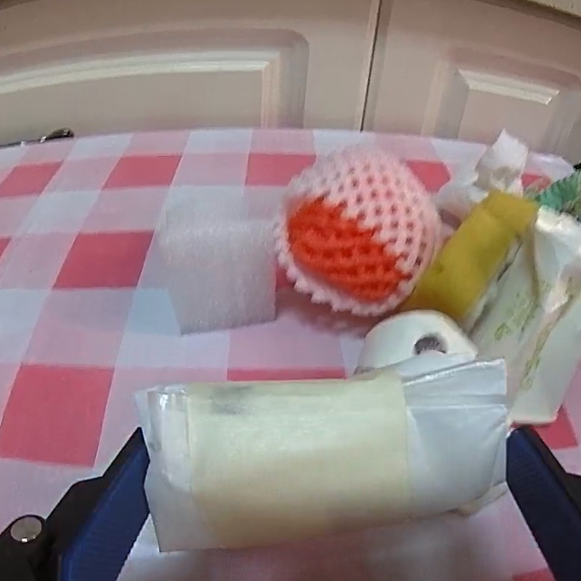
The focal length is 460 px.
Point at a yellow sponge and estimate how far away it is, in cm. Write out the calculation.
Position in the image: (456, 281)
Endpoints: (446, 242), (497, 274)
Apparent size = √((497 − 446)² + (274 − 242)²) = 60 px
Physical size ≈ 2.6 cm
Distance from the camera = focal length × physical size ÷ apparent size = 460 × 2.6 ÷ 60 = 19.9 cm
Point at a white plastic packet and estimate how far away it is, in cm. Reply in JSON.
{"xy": [252, 464], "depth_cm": 10.0}
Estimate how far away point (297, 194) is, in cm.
19.4
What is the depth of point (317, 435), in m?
0.103
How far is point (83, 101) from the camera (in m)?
0.376
